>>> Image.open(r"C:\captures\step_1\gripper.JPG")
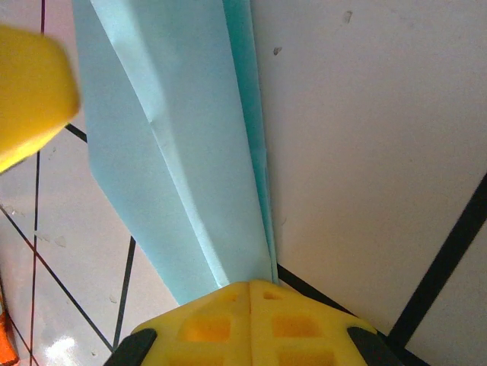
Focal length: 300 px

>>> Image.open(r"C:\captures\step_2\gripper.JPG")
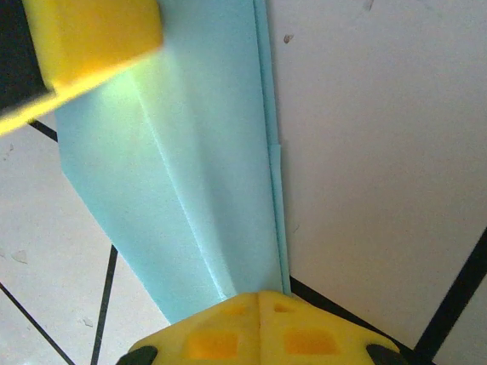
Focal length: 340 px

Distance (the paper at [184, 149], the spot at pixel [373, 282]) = 63 mm.
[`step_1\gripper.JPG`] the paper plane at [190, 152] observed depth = 97 mm.
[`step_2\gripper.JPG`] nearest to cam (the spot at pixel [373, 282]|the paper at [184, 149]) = The spot at pixel [373, 282].
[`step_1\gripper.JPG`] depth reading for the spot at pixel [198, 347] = 58 mm.
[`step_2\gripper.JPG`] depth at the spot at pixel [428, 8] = 63 mm.
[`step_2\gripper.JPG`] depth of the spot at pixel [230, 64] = 88 mm.
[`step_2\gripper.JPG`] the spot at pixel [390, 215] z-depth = 72 mm.
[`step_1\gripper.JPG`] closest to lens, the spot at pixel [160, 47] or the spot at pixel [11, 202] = The spot at pixel [160, 47].
